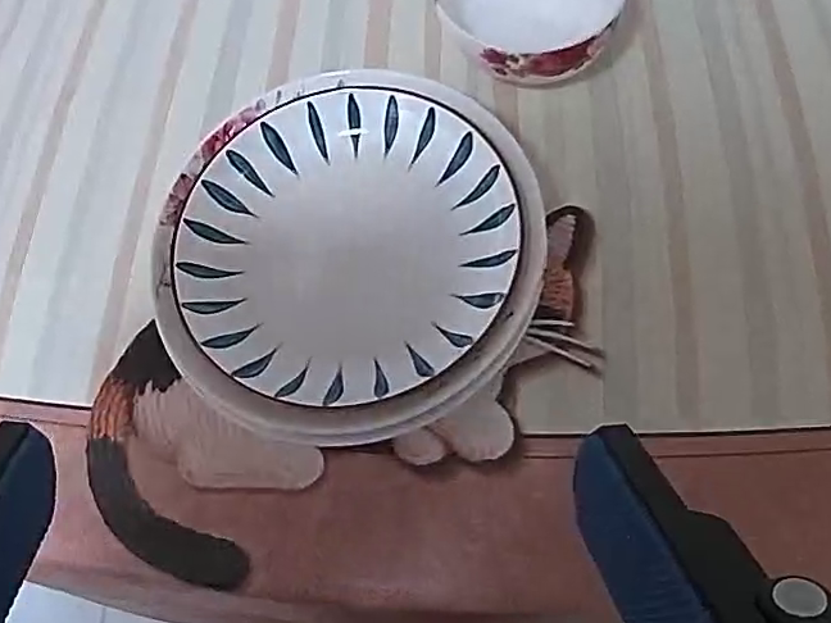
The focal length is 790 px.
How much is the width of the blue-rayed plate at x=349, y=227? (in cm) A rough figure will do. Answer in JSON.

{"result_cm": 19}

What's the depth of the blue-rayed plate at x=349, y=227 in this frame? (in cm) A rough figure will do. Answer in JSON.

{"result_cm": 44}

